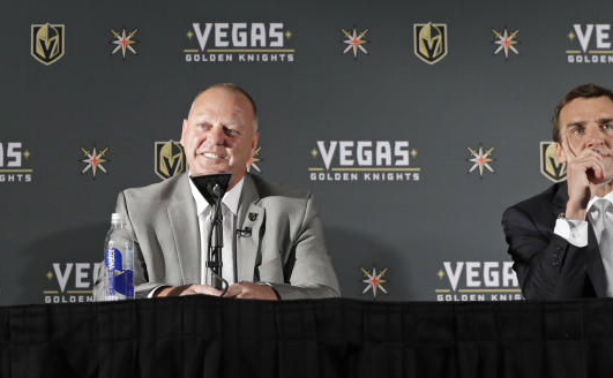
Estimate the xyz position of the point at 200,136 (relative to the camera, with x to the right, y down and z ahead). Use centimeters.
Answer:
(-31, -15, 300)

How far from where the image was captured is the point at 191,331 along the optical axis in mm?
1509

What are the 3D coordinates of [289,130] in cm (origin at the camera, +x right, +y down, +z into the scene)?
(-6, -20, 356)

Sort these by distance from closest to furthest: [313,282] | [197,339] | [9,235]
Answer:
[197,339]
[313,282]
[9,235]

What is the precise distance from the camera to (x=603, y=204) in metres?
3.15

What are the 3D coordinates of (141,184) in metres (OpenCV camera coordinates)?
(-0.57, -0.01, 3.49)

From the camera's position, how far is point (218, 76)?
357 centimetres

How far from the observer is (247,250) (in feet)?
9.54

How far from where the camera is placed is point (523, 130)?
3.62m

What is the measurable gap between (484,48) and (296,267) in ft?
4.12

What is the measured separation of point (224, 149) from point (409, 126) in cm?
86

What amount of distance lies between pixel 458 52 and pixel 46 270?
1.62 metres

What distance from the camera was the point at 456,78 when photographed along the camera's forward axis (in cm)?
363

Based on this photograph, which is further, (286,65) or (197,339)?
(286,65)

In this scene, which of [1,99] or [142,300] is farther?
[1,99]

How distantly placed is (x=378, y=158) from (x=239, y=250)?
84cm

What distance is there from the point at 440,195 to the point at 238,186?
2.82 feet

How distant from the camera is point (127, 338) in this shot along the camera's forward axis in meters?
1.51

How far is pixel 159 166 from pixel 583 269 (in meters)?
1.44

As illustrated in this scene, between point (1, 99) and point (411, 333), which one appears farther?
point (1, 99)

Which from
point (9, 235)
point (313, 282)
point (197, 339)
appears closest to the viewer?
point (197, 339)

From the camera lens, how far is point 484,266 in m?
3.54

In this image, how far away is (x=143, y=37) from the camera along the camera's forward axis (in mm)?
3564
